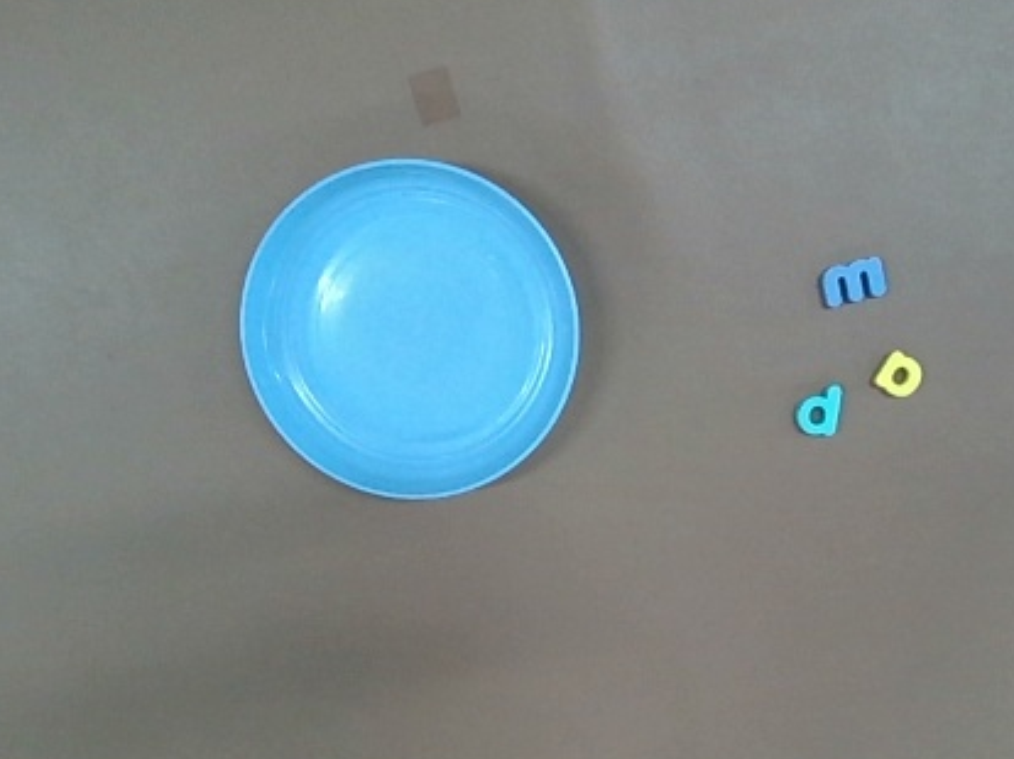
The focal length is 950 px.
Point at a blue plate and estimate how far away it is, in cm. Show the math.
Pixel: (410, 331)
Opposite edges: (241, 330), (581, 330)
Size in pixels = 581 - 241 = 340 px
True size: about 19.8 cm
Distance = focal length * true size / size in pixels = 950 * 19.8 / 340 = 55.3 cm
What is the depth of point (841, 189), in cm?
56.6
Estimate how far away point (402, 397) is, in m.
0.57
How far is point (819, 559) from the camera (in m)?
0.61
